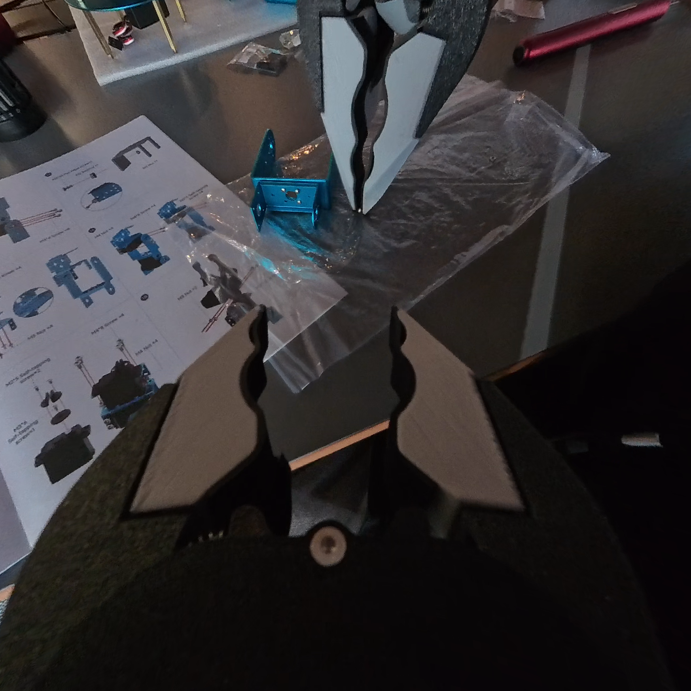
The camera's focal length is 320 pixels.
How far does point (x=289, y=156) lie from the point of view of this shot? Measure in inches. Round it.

10 in

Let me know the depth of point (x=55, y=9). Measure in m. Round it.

0.39 m

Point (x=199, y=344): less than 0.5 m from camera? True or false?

True

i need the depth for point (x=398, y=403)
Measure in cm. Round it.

18 cm

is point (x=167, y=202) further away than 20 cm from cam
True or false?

True

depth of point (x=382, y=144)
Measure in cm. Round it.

18 cm

